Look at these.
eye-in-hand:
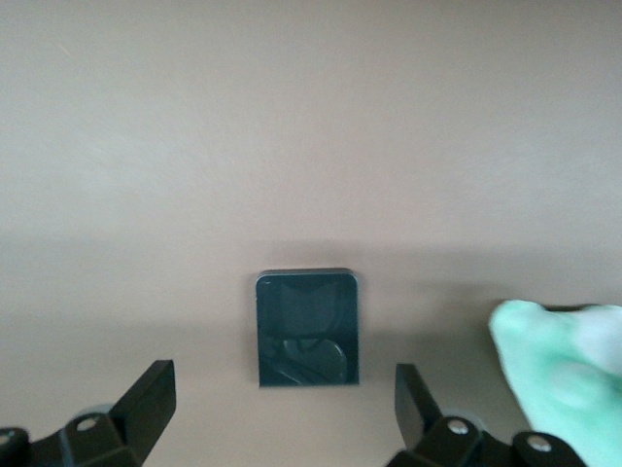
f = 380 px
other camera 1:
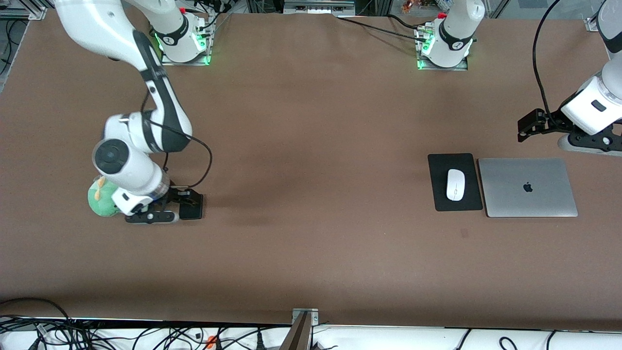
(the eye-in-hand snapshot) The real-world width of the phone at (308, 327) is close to 7.5 centimeters.
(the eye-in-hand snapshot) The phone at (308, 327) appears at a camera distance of 27.7 centimeters.
